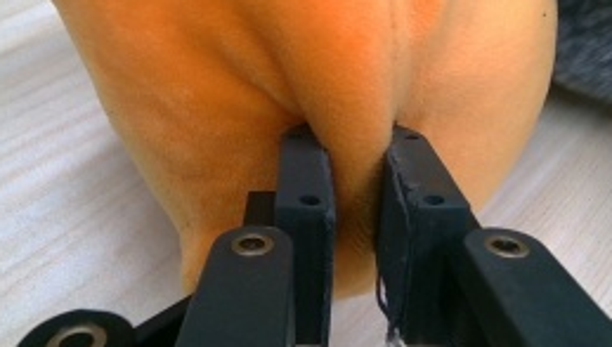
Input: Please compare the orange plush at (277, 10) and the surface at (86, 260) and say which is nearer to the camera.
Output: orange plush at (277, 10)
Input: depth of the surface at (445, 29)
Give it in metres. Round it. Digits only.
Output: 0.11
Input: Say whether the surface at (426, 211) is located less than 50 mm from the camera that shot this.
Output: no
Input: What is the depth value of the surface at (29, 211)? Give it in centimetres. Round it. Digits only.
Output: 15
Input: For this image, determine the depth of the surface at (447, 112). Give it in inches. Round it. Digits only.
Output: 4
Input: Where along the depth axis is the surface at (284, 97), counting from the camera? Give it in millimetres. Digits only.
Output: 95
